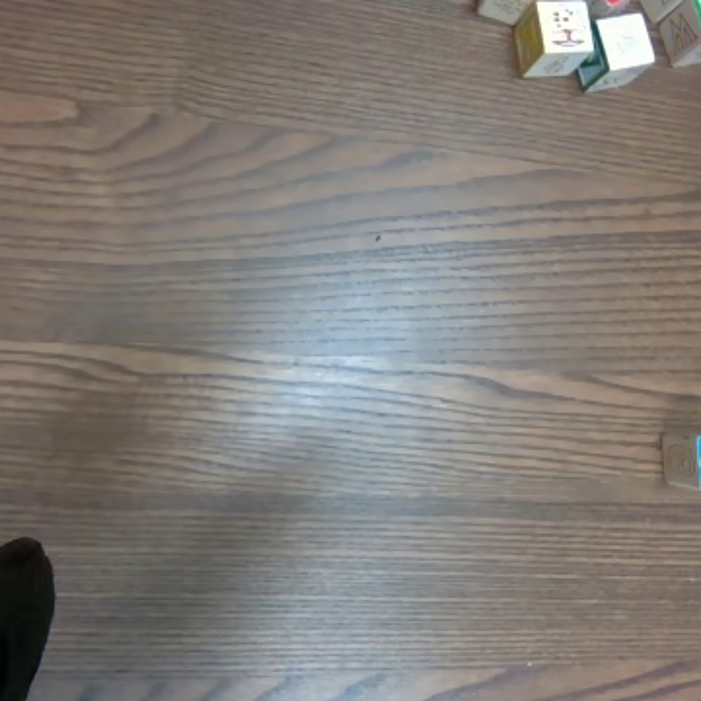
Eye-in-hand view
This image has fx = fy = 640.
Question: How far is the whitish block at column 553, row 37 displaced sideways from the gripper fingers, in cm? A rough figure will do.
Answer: About 10 centimetres right, I think.

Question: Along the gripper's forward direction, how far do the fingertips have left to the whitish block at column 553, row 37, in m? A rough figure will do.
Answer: Around 0.31 metres to go.

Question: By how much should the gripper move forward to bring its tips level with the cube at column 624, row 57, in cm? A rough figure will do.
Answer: 32 centimetres forward.

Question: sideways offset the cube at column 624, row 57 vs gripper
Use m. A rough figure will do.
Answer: 0.14 metres right.

